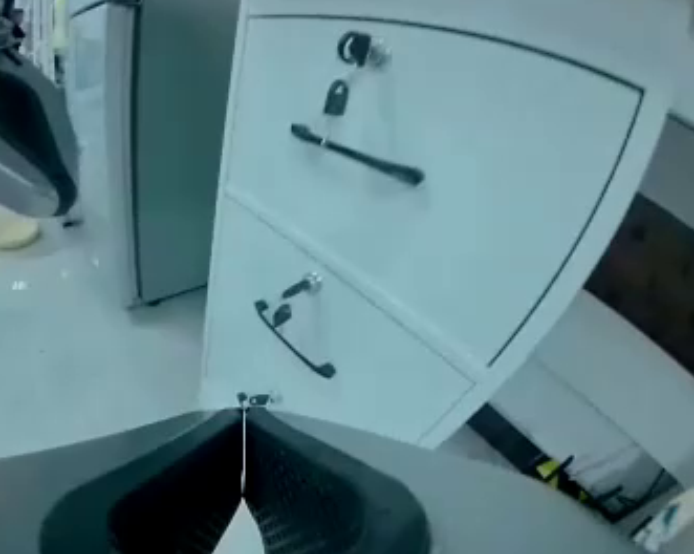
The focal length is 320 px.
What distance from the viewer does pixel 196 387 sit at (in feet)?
1.976

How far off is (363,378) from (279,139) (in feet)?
0.700

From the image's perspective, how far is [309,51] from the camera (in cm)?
20.7

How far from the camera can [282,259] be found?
0.954 feet

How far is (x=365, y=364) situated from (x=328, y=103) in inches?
7.87

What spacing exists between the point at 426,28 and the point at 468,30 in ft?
0.082

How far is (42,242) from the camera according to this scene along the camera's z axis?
67.0cm

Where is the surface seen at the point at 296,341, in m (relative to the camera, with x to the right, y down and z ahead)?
(-0.048, 0.064, 0.311)

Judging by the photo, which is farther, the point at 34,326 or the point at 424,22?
the point at 34,326

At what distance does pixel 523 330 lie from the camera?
182mm

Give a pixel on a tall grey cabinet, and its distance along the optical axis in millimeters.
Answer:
(126, 11), 302 millimeters

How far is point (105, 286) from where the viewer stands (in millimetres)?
663

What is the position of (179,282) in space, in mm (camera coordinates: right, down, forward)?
(-413, 17, 714)

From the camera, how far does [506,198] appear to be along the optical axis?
0.170m

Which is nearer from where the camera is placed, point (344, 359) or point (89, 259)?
point (344, 359)

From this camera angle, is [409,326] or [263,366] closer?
[409,326]

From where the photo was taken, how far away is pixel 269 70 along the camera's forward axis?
23.4 cm

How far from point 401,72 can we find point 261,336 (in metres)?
0.291
